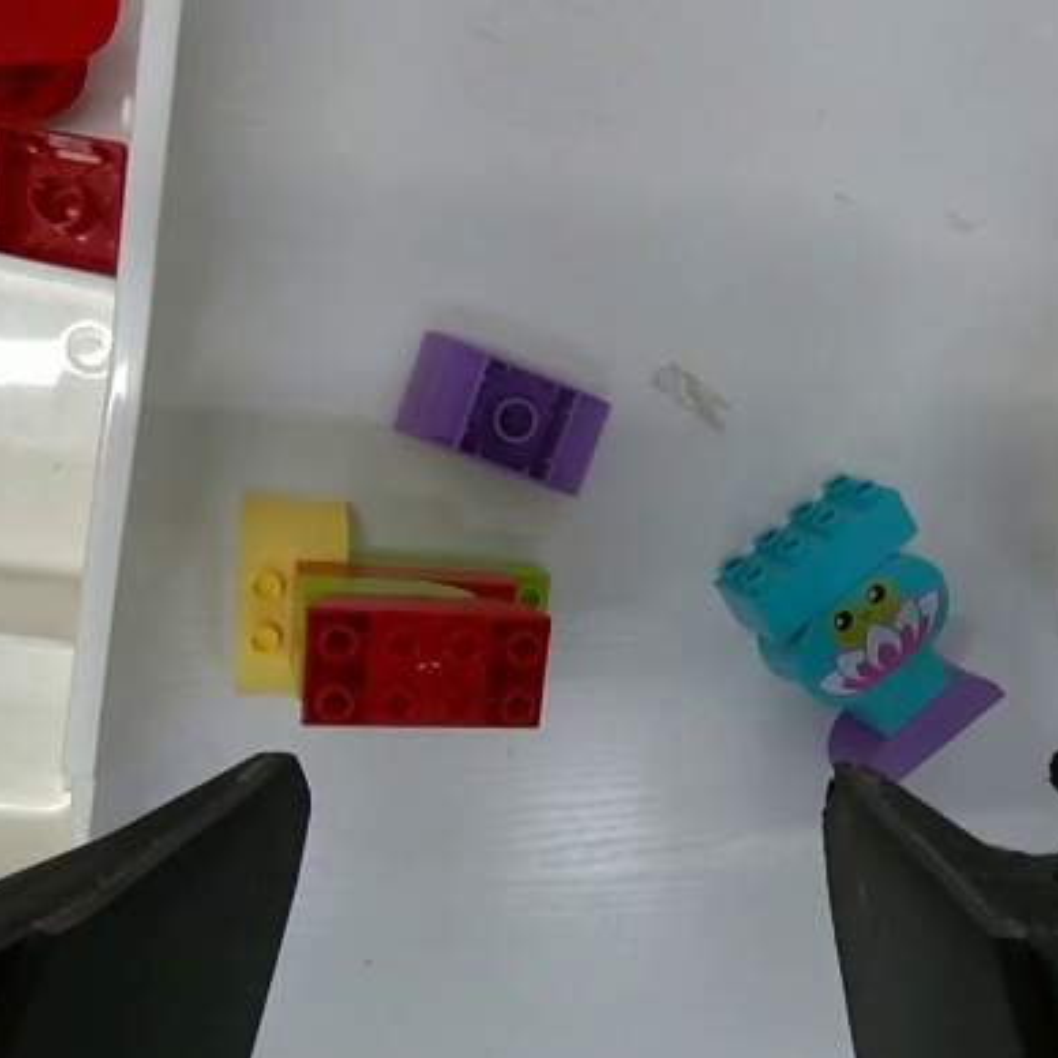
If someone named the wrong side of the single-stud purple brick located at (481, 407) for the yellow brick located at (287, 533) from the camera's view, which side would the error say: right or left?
right
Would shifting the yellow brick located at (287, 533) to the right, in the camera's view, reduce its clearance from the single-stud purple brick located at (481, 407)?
yes
